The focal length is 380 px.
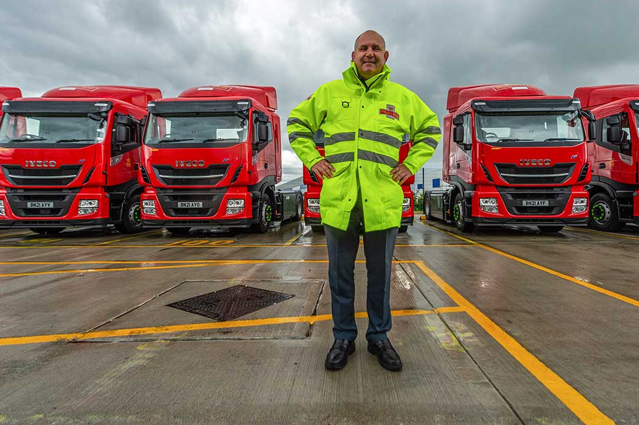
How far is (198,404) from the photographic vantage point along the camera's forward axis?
184 centimetres

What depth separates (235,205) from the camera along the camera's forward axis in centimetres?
800

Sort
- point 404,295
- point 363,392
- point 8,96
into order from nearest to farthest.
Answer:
point 363,392 < point 404,295 < point 8,96

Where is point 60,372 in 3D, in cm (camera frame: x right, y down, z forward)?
(-137, 84, 223)

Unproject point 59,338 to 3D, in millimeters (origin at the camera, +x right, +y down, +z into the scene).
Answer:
(-1690, 811, 2712)

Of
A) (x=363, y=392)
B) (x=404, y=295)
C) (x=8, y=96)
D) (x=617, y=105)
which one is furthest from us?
(x=8, y=96)

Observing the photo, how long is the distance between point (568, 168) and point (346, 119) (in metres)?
6.81

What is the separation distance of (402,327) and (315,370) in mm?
853

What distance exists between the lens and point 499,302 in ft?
10.5

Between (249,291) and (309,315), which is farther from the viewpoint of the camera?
(249,291)

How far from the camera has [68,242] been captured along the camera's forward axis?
8.18m

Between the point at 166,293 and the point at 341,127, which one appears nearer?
the point at 341,127

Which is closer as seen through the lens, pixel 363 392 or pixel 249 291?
pixel 363 392

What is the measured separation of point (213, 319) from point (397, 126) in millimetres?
1967

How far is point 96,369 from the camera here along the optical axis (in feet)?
7.34

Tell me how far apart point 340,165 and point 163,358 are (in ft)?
4.95

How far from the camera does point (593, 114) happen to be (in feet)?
28.2

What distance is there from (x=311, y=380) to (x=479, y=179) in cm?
657

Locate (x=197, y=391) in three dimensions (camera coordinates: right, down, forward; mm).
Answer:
(-574, 851, 1948)

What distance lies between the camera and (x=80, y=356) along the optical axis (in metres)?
2.42

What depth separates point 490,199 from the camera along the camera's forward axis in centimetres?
744

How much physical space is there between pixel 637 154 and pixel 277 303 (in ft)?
27.3

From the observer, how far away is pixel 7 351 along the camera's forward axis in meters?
2.55
